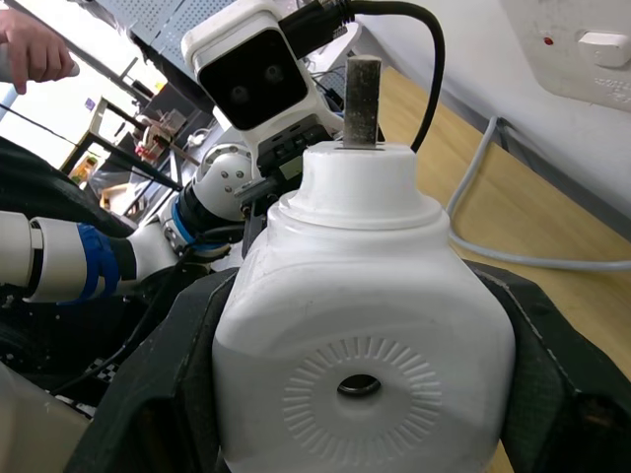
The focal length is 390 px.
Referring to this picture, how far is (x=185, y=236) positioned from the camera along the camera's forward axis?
33.3 centimetres

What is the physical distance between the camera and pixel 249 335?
2.56 inches

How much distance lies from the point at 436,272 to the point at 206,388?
45mm

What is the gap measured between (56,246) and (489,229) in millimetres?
353

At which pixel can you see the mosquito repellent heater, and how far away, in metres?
[365,315], 0.065 metres

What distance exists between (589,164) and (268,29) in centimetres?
33.4

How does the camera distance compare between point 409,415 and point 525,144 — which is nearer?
point 409,415

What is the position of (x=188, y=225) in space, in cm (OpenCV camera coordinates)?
(-10.7, -0.8, 32.7)

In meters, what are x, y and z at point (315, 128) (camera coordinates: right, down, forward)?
(0.000, -0.055, 0.199)

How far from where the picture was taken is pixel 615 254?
0.893 feet

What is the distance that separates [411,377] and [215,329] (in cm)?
3.7

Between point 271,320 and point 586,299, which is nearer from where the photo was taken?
point 271,320

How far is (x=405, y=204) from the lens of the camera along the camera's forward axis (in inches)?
2.73

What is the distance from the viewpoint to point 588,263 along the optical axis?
10.60 inches

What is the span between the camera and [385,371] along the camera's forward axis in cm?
7.0

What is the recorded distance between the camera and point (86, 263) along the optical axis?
30.1 cm

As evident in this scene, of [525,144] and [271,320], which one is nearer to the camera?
[271,320]

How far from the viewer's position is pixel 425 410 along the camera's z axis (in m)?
0.07
